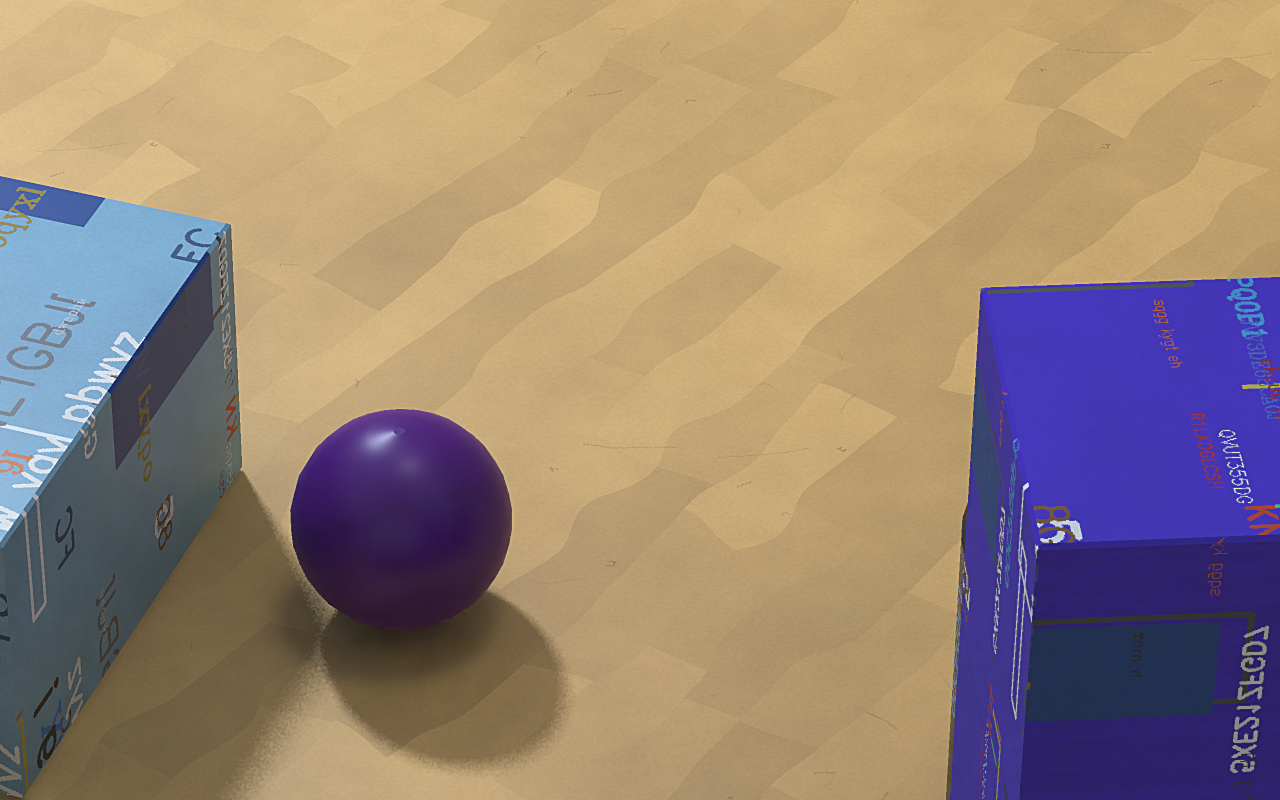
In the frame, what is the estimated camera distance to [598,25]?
135.3cm

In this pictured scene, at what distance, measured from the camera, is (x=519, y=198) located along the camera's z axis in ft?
4.232

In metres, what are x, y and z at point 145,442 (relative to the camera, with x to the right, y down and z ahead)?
(-0.108, 0.009, 1.136)

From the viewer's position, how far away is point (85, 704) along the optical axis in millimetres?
1134

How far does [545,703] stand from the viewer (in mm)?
1136

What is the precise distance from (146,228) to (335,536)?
0.086 metres

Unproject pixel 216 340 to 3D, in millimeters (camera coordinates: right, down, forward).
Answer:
(-95, -13, 1167)

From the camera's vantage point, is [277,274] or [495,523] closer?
[495,523]

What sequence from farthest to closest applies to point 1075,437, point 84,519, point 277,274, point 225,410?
1. point 277,274
2. point 225,410
3. point 84,519
4. point 1075,437

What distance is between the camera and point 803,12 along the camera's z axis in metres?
1.359

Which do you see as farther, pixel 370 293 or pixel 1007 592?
pixel 370 293

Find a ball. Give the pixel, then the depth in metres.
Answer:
[401,519], 1.123 metres

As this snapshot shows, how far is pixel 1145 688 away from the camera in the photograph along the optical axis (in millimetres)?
863

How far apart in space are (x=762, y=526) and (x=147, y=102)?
0.752 feet

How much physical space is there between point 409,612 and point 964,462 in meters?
0.148

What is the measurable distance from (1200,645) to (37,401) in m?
0.334

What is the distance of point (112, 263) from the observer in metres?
1.147

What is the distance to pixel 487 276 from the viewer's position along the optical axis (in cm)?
126.3
